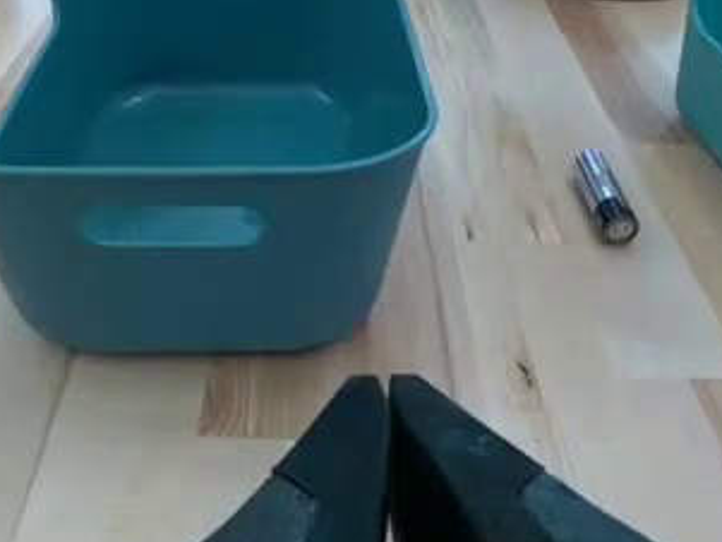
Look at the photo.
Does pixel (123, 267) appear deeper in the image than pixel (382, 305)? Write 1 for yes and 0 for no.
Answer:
0
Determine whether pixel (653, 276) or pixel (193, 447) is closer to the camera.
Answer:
pixel (193, 447)
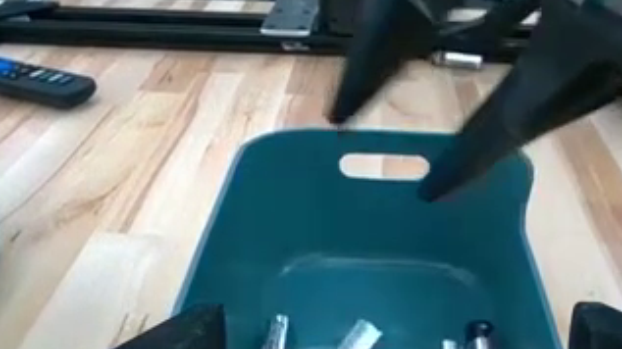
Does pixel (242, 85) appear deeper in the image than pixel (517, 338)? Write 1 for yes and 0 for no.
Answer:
1
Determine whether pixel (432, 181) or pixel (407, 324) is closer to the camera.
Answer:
pixel (432, 181)
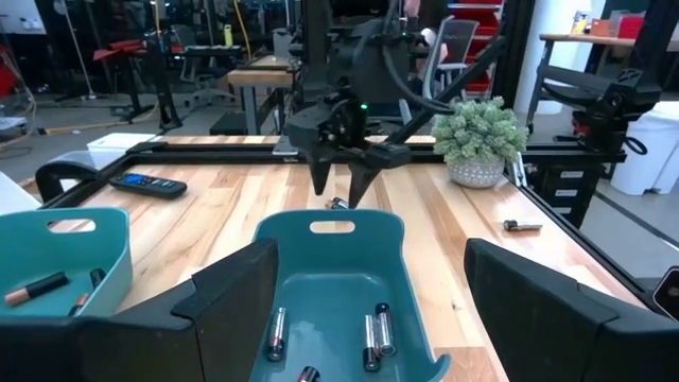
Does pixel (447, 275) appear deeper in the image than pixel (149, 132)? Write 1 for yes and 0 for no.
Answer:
0
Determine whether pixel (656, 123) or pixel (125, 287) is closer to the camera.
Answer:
pixel (125, 287)
